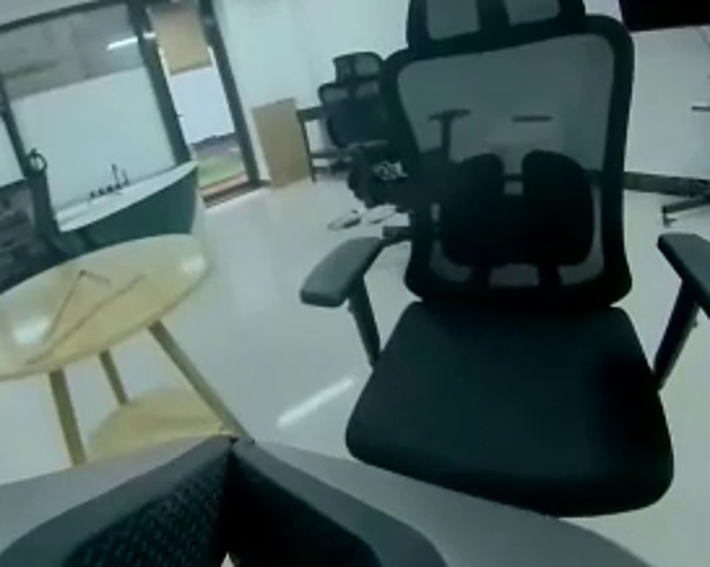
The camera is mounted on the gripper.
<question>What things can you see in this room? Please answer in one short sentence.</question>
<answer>I can see black office chairs, a round table, a green-sided counter, a tan board and glass panels.</answer>
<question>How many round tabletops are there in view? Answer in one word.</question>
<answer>One</answer>
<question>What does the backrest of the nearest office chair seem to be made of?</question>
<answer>Mesh in a black plastic frame</answer>
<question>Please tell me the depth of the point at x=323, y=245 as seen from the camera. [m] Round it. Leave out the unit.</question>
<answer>3.7</answer>
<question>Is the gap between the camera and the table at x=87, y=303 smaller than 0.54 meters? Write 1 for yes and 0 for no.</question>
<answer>0</answer>
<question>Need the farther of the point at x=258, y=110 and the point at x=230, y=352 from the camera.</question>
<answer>point at x=258, y=110</answer>
